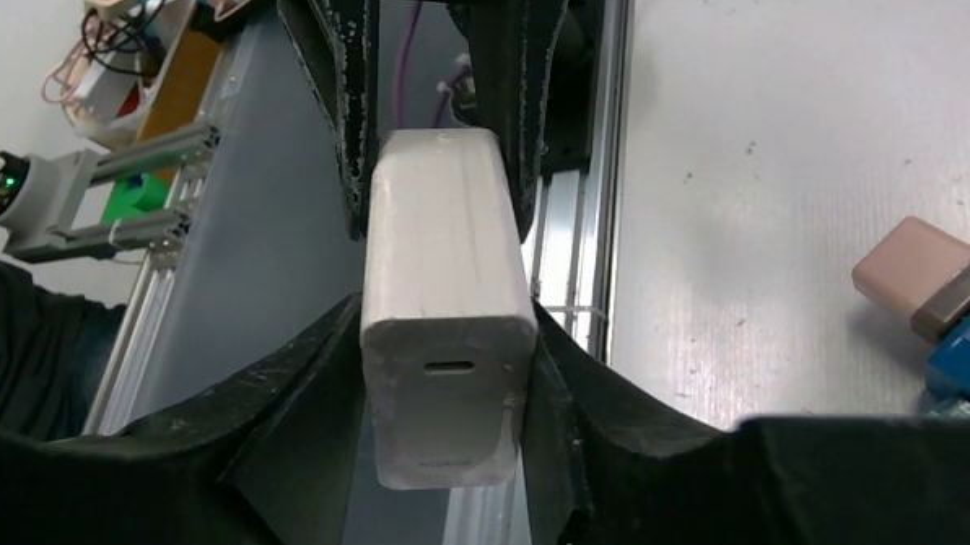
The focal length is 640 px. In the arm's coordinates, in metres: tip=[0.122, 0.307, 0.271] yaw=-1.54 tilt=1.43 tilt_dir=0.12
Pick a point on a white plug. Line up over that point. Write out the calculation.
White plug: at (446, 308)
Spot straight below the gripper: (721, 473)
Offset right in the picture ≈ 0.021 m, after correcting for the viewing angle (in raw pixels, the point is left of the landing spot)
Offset up in the picture ≈ -0.015 m, after correcting for the viewing angle (in raw pixels, the point is above the landing spot)
Picture right, in the arm's axes = (cos(yaw), sin(yaw)) = (cos(-1.54), sin(-1.54)) = (0.031, -1.000)
Picture up, in the arm's axes = (-sin(yaw), cos(yaw)) = (1.000, 0.031)
Move = offset right × picture right + offset up × picture up = 0.021 × (0.031, -1.000) + (-0.015) × (1.000, 0.031) = (-0.014, -0.021) m
Goal = tip + move = (0.122, 0.307) + (-0.014, -0.021) = (0.108, 0.286) m
Distance to move = √((-0.014)² + (-0.021)²) = 0.025 m
Lined up already (within 0.02 m)? 0.025 ≥ 0.02, so no
